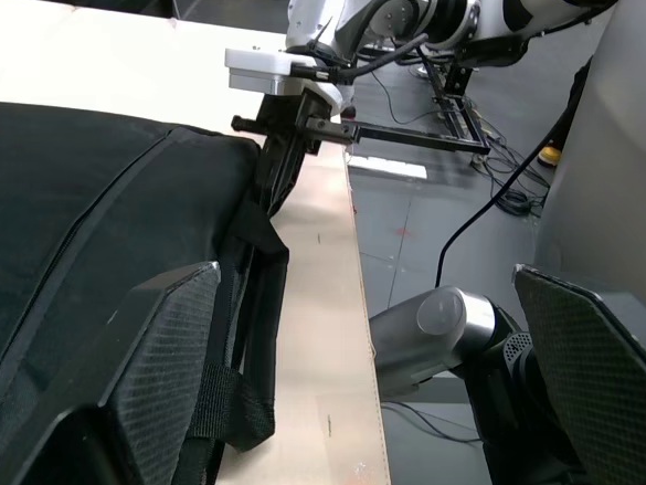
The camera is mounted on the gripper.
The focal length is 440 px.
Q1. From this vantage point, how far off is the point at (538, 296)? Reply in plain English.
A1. The estimated depth of the point at (538, 296) from the camera is 9.3 centimeters.

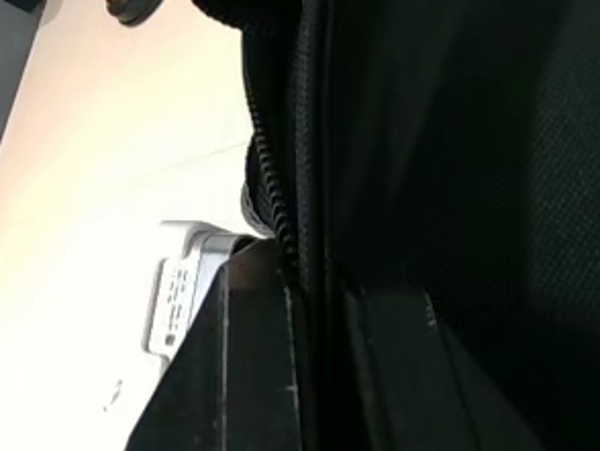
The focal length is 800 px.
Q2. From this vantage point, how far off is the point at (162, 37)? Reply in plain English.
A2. The estimated depth of the point at (162, 37) from the camera is 55.1 centimeters.

